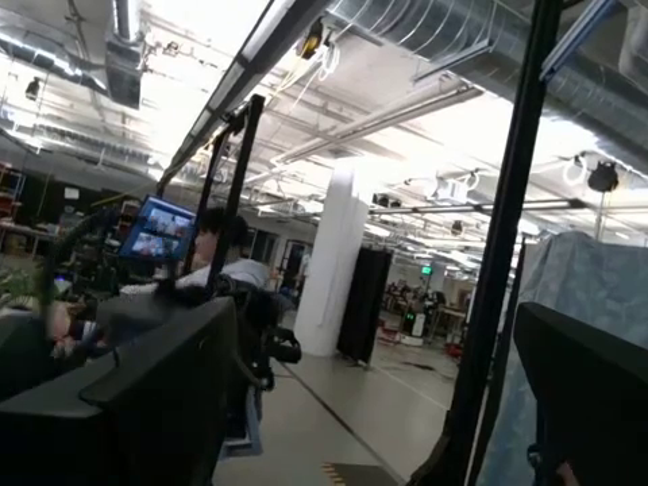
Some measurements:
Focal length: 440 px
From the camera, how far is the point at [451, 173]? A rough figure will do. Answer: Somewhere near 4.88 m.
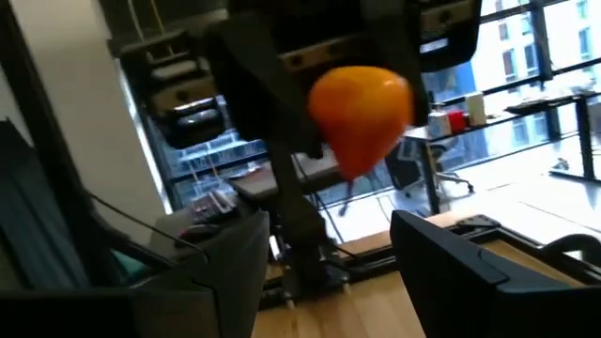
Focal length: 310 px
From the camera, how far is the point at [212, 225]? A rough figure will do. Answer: Somewhere near 0.87 m.
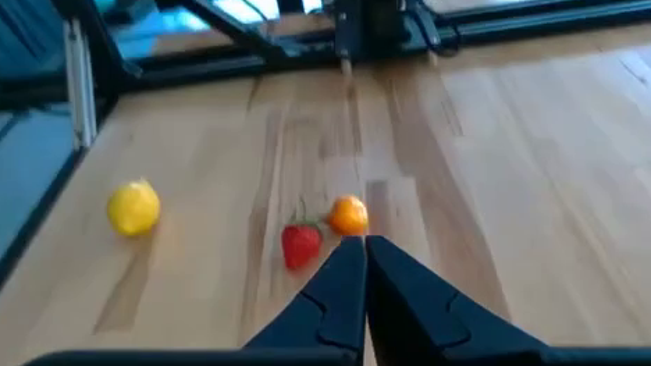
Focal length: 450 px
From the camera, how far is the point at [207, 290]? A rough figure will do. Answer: Somewhere near 0.35 m.
